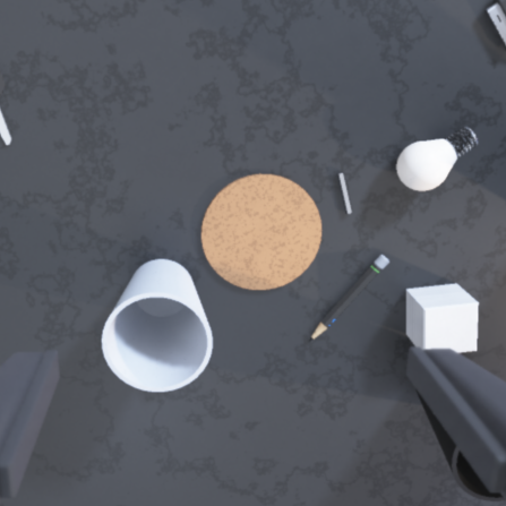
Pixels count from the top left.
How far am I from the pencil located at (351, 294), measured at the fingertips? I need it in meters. Close to 0.375 meters.
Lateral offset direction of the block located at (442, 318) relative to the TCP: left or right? I'd say right.
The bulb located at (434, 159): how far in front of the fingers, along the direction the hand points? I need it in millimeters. 308 millimeters ahead.
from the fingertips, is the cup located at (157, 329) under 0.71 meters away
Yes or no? Yes.
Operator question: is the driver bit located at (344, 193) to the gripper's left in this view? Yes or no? No.
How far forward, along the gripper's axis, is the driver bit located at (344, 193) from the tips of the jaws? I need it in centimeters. About 33.6 centimeters along the axis.
